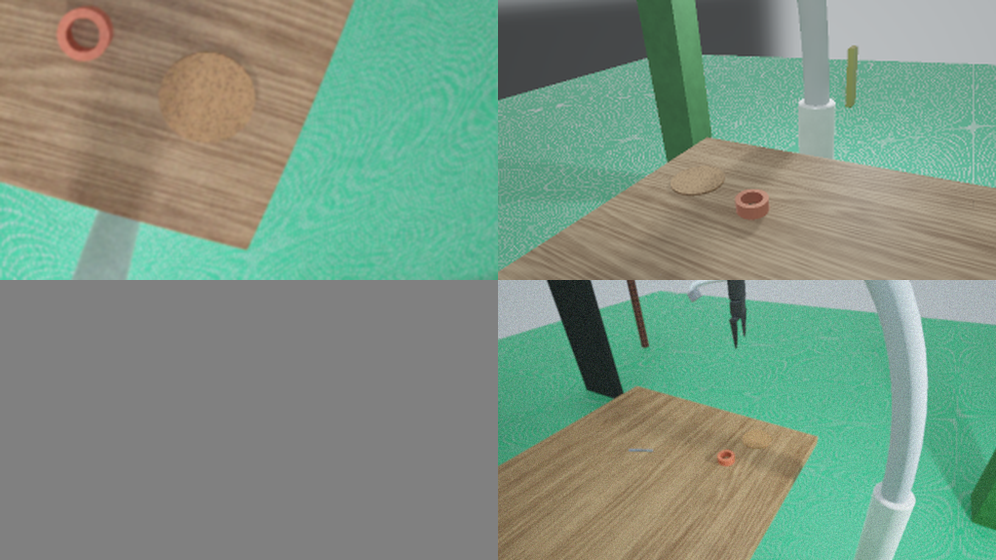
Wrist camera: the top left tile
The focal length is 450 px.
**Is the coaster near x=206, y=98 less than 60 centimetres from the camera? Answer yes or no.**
Yes.

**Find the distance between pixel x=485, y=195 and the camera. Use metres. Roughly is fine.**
I'd say 1.41 metres.

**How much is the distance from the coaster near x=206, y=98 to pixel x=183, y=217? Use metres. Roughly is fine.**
My estimate is 0.14 metres.

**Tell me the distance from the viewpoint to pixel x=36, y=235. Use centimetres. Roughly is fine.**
The depth is 136 centimetres.

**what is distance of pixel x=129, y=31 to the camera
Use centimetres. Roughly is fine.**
Its depth is about 39 centimetres.

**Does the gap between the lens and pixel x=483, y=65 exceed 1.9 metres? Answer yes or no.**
No.

